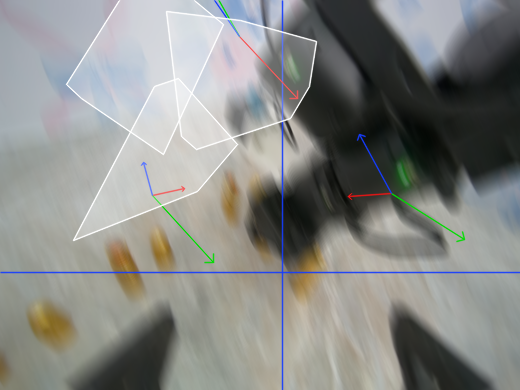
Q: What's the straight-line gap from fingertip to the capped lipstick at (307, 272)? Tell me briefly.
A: The capped lipstick at (307, 272) lies roughly 155 mm from the fingertips.
